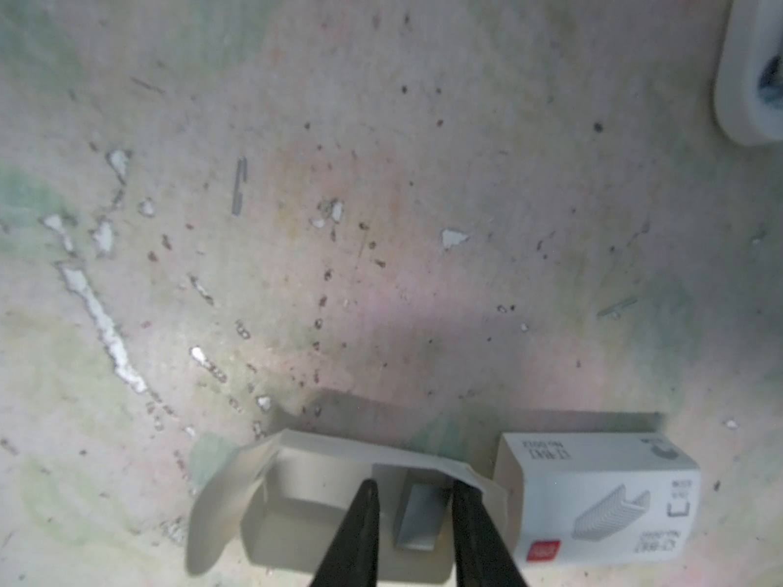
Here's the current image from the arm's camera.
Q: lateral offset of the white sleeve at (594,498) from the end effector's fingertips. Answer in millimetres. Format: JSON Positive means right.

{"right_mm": 49}

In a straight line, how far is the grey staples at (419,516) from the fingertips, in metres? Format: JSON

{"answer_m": 0.007}

